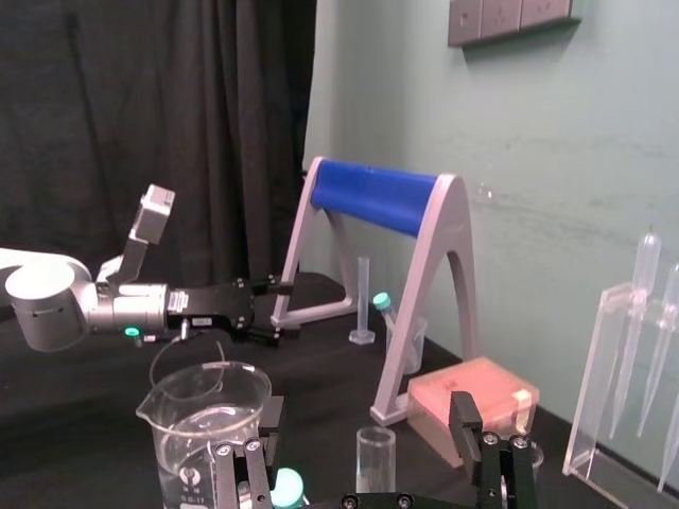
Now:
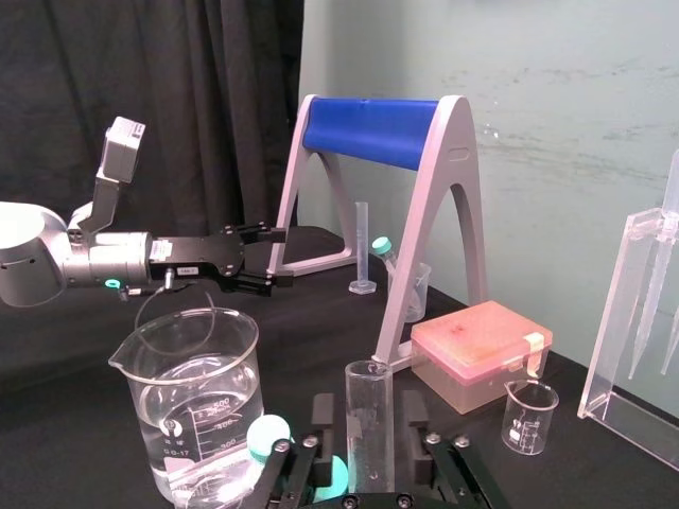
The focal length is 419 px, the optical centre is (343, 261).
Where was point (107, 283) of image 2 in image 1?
[127, 331]
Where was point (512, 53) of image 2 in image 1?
[505, 122]
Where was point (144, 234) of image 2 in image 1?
[164, 287]
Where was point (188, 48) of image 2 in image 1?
[204, 101]
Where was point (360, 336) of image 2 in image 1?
[359, 386]
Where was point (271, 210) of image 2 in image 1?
[274, 254]
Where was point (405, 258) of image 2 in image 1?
[404, 316]
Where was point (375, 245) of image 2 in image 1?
[375, 301]
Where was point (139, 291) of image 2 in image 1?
[154, 338]
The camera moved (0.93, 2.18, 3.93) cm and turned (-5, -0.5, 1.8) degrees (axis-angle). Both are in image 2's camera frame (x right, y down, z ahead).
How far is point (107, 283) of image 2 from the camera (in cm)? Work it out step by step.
Same point in image 1: (127, 331)
Lens distortion: small
Without the rotation = (127, 331) rotated by (5, 0.5, -1.8) degrees = (136, 300)
Parallax in x = 136 - 107 = 29 px
Pixels from centre = 136 - 343 = -207 px
Depth = (focal length * move right - pixels from centre * move ahead) / parallax = (419 * 0.93 - (-207) * 3.93) / 29 = (389.67 - (-813.51)) / 29 = 1203.18 / 29 = 41.5 cm
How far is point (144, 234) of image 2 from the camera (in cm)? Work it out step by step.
Same point in image 1: (164, 287)
Lens distortion: small
Without the rotation = (164, 287) rotated by (5, 0.5, -1.8) degrees = (169, 256)
Parallax in x = 169 - 144 = 25 px
Pixels from centre = 169 - 343 = -174 px
Depth = (focal length * move right - pixels from centre * move ahead) / parallax = (419 * 0.93 - (-174) * 3.93) / 25 = (389.67 - (-683.82)) / 25 = 1073.49 / 25 = 42.9 cm
